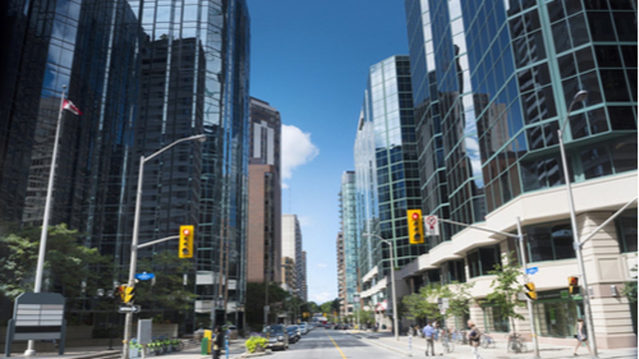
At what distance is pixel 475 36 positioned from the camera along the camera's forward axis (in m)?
39.0

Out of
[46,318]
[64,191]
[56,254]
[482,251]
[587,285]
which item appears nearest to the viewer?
[46,318]

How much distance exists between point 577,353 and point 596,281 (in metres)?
4.51

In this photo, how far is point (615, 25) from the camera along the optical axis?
2748 cm

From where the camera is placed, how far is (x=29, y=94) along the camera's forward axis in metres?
46.4

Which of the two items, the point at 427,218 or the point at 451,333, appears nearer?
the point at 427,218

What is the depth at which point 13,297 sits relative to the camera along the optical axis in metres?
29.6

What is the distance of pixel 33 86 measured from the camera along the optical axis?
154 feet

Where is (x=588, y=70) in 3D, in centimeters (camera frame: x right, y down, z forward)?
(1553, -627, 2688)

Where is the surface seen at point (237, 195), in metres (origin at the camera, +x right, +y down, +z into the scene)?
(-13.07, 2.54, 73.94)

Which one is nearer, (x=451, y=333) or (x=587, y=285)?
(x=587, y=285)

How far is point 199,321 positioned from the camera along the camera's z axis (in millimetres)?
59469

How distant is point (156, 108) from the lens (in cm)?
6181

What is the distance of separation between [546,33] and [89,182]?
50131 mm

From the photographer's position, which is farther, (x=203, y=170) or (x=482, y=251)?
(x=203, y=170)

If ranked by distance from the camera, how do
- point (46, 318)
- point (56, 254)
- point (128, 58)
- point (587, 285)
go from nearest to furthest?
point (46, 318) → point (587, 285) → point (56, 254) → point (128, 58)

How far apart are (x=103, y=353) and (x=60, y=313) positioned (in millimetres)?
7894

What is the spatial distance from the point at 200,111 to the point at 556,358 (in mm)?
52784

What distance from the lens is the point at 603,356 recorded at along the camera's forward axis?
20.8 metres

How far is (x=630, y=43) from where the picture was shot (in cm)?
2730

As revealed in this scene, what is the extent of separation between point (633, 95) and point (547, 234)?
9509 millimetres

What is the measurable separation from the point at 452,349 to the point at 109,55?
178 feet

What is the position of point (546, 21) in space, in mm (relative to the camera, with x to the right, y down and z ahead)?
(14292, -9919, 29328)
